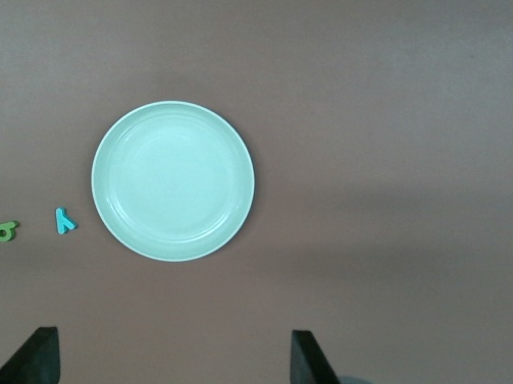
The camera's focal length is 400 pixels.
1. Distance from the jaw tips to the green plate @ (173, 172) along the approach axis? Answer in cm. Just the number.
34.2
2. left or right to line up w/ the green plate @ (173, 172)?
left
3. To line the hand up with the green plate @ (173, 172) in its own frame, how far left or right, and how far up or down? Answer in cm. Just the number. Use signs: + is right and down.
(-2.4, -4.9)
